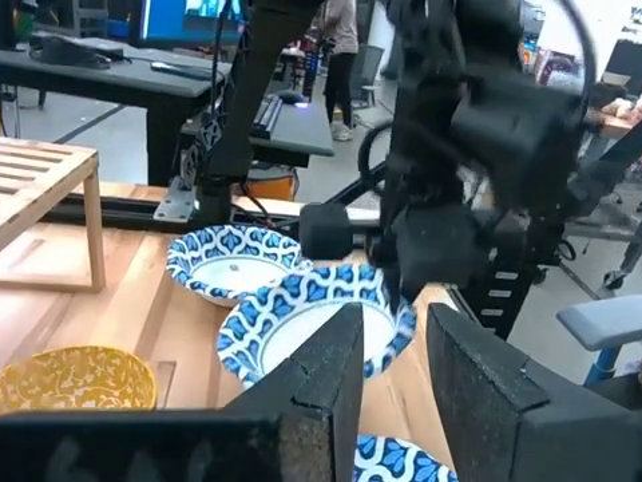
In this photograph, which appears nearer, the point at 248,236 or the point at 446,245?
the point at 446,245

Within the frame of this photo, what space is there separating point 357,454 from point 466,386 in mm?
298

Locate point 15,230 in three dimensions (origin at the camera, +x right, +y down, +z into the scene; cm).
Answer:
(-21.9, -0.7, 32.8)

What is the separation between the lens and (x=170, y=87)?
1.010 metres

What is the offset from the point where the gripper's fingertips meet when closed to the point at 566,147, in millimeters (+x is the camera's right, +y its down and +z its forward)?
(122, -74, 129)

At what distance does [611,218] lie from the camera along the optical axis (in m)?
3.242

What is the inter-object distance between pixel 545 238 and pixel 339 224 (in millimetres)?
605

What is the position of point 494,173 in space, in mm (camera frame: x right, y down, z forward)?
(103, -40, 250)

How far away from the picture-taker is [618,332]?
709mm

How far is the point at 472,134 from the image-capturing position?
0.252 m

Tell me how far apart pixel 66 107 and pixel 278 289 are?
13.806 feet

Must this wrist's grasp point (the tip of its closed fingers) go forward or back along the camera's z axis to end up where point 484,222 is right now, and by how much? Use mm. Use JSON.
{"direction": "forward", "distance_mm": 175}

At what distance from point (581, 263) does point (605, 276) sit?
7.17 inches

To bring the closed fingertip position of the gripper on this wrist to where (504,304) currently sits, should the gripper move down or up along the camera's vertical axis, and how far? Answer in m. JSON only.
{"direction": "down", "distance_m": 0.107}

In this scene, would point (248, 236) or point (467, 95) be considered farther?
point (248, 236)

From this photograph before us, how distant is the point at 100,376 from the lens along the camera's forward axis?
377 millimetres

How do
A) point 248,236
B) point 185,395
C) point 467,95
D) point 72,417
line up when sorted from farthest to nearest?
point 248,236
point 185,395
point 467,95
point 72,417

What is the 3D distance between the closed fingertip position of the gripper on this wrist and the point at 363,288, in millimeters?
327

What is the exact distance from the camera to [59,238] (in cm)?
63.5

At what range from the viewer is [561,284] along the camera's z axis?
253.9cm

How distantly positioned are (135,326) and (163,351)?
0.053m

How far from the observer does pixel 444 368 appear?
0.289ft

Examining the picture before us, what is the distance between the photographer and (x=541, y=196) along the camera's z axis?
0.811ft

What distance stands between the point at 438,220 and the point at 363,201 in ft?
1.375

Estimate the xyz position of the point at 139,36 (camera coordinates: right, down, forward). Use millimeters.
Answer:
(-341, -387, 850)

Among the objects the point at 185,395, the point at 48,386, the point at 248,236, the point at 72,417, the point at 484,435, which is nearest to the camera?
the point at 72,417

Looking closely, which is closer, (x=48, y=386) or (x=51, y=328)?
(x=48, y=386)
